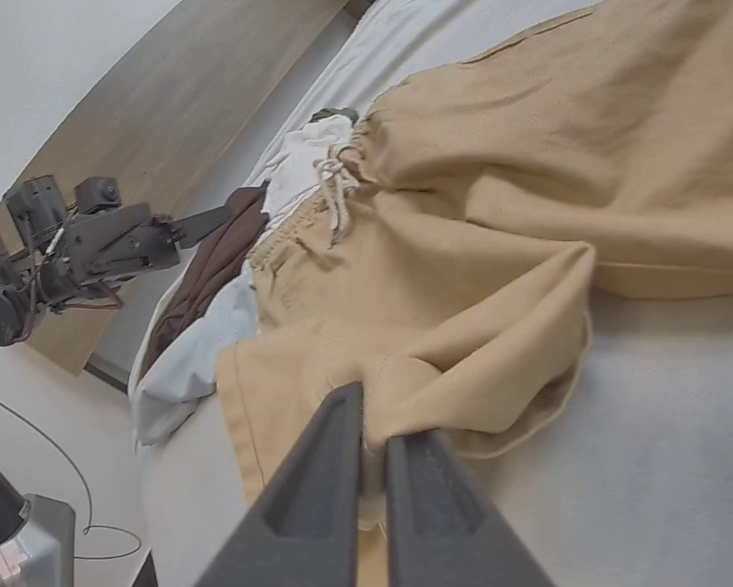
* **which nearer the surface at (49, 143) or the surface at (514, 100):** the surface at (514, 100)
* **the surface at (523, 220) depth estimate:** 17.1 cm
* **distance camera to the surface at (203, 93):** 90.4 cm
* **depth diff the surface at (111, 132) - the surface at (535, 110):** 62.7 cm
* **the surface at (393, 77) observed depth:** 52.9 cm
* **the surface at (203, 93) → the surface at (514, 100) length:** 96.7 cm
